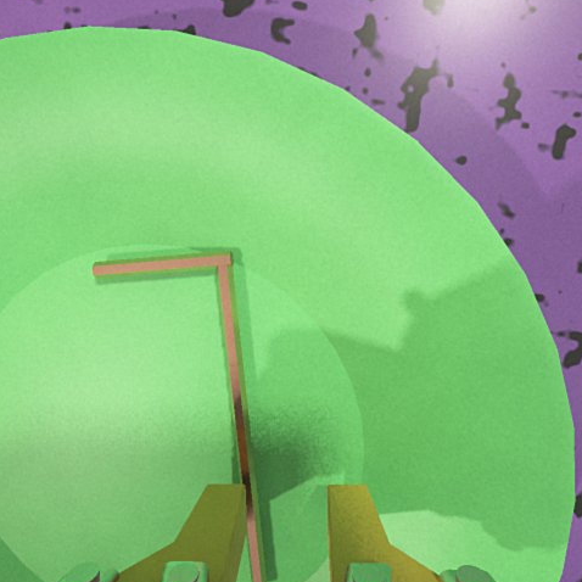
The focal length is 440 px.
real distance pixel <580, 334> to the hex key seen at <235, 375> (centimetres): 7
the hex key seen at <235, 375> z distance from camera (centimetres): 9
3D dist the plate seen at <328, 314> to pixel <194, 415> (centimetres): 4
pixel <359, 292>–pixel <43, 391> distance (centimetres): 7
